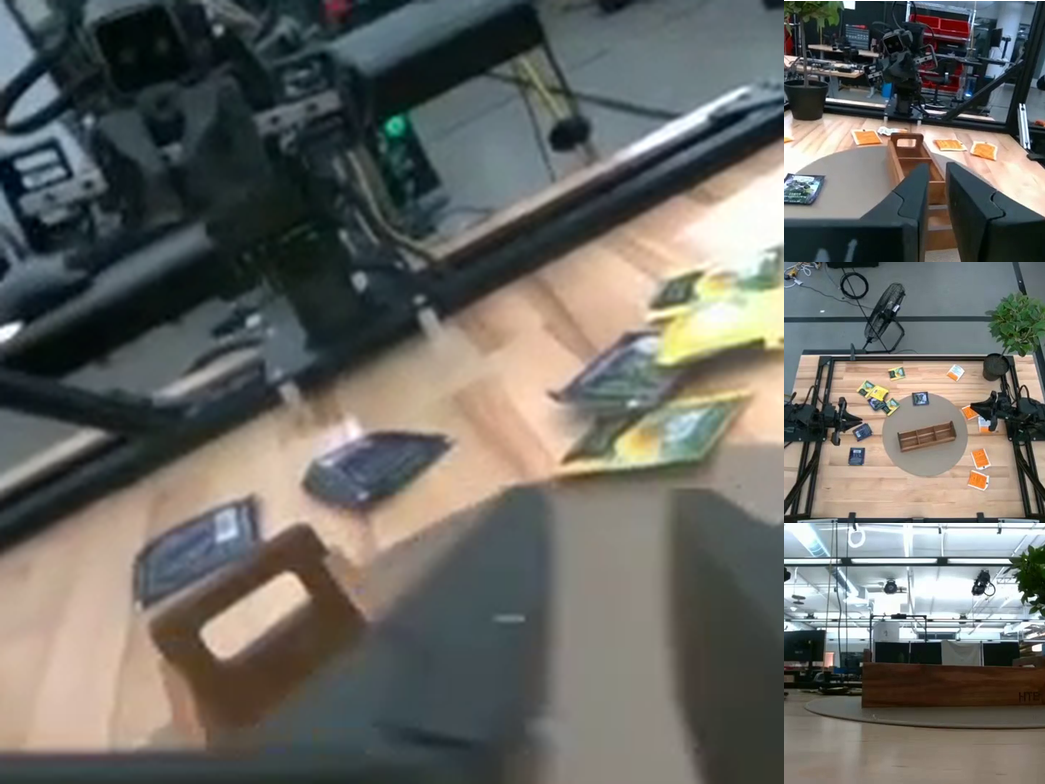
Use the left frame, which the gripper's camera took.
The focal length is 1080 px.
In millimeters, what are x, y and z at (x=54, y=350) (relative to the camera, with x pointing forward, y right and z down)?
(1100, -326, -42)

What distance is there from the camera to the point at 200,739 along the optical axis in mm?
365

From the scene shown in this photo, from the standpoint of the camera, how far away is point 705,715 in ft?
0.296

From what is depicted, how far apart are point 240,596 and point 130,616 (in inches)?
7.68

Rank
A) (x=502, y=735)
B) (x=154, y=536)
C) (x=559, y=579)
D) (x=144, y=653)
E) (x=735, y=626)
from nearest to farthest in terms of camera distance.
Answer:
(x=502, y=735)
(x=735, y=626)
(x=559, y=579)
(x=144, y=653)
(x=154, y=536)

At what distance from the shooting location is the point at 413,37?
44.13 inches

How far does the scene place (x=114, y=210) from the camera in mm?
590

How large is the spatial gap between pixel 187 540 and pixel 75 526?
0.150 m

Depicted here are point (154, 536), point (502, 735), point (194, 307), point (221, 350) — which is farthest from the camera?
point (194, 307)

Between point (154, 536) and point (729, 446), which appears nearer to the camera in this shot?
point (729, 446)

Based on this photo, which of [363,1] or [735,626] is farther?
[363,1]

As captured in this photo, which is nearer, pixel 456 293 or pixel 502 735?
pixel 502 735

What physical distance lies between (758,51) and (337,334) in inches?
159.06

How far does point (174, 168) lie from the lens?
55.4 cm

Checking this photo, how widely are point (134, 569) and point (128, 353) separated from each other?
0.527m

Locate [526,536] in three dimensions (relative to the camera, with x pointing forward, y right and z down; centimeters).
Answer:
(9.1, 1.2, 1.2)

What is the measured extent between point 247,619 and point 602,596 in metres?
0.150

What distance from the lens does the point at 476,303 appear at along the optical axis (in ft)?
2.458

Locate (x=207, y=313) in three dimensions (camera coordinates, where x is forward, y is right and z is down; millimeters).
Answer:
(1107, -181, -79)

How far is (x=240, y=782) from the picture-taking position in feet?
0.118

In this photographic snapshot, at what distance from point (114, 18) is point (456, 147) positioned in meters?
3.791

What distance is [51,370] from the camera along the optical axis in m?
1.109

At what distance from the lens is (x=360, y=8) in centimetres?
151.5
